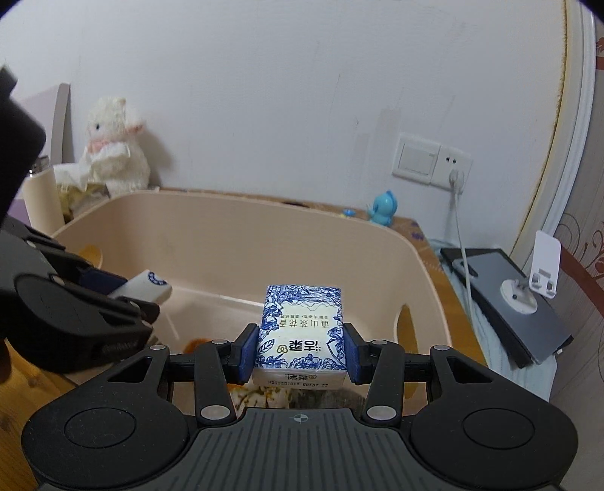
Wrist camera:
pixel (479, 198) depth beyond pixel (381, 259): 11.4in
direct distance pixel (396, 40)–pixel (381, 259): 17.2in
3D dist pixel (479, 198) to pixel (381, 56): 14.7in
